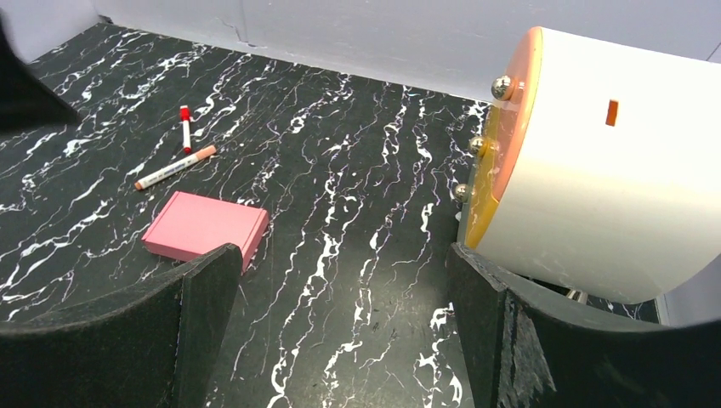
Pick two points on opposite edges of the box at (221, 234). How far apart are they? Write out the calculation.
Physical span: about 13.4 cm
Edge pixels: (154, 220), (259, 243)
Apparent span = sqrt((259 - 154)^2 + (243 - 220)^2) = 107 px
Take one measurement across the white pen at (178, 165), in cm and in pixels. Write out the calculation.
Physical span: about 12.2 cm
Edge pixels: (135, 187), (214, 148)
Apparent span = sqrt((214 - 135)^2 + (187 - 148)^2) = 88 px
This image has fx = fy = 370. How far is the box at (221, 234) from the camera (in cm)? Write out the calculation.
Depth = focal length * physical span / apparent span = 370 * 13.4 / 107 = 46.3 cm
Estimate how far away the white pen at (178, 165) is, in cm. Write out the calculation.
Depth = focal length * physical span / apparent span = 370 * 12.2 / 88 = 51.3 cm
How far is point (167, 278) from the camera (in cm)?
10.3
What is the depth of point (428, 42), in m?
0.653
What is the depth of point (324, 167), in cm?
55.8
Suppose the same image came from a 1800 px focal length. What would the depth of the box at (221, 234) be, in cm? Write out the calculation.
Depth = focal length * physical span / apparent span = 1800 * 13.4 / 107 = 225.4 cm
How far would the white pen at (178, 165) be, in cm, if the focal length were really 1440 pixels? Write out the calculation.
Depth = focal length * physical span / apparent span = 1440 * 12.2 / 88 = 199.6 cm
